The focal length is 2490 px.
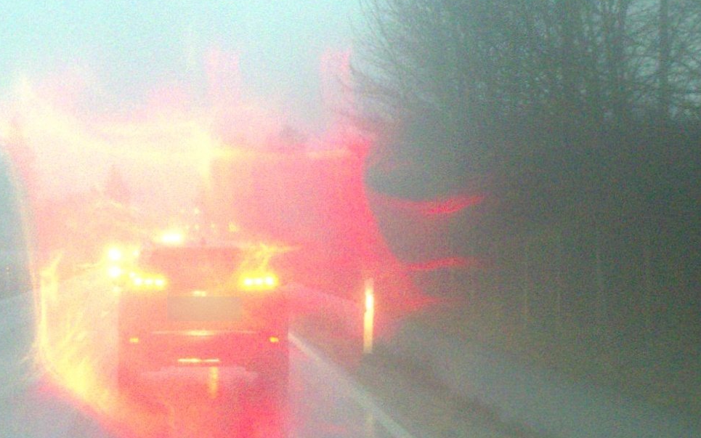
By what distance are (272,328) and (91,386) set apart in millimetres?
1851

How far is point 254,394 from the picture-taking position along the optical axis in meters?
24.5

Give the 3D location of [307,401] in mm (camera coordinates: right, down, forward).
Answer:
(-416, 1778, 24421)

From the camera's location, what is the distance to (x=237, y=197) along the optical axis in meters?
24.6

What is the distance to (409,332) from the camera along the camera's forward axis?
114ft

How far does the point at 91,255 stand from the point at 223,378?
1.77m

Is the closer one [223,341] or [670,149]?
[223,341]

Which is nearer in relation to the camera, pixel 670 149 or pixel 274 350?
pixel 274 350

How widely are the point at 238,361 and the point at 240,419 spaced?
23.2 inches

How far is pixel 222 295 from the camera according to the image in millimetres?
24292

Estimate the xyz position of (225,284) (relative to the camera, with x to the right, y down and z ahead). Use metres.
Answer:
(-1.22, 0.63, 24.33)

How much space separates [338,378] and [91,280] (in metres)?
2.60

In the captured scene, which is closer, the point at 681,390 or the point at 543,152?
the point at 681,390

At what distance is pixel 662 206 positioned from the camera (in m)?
43.5

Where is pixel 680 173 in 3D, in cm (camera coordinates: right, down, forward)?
(559, -76, 4265)

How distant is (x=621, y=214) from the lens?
44.0 m

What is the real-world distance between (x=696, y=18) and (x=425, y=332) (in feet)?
24.0

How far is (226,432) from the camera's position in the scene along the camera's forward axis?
24.4 meters

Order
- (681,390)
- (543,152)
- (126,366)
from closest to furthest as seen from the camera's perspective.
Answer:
(126,366)
(681,390)
(543,152)

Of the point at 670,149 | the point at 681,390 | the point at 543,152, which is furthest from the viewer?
the point at 543,152

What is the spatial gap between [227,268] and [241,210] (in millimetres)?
609

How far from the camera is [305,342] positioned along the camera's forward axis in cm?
2442

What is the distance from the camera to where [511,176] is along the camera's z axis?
5514 centimetres
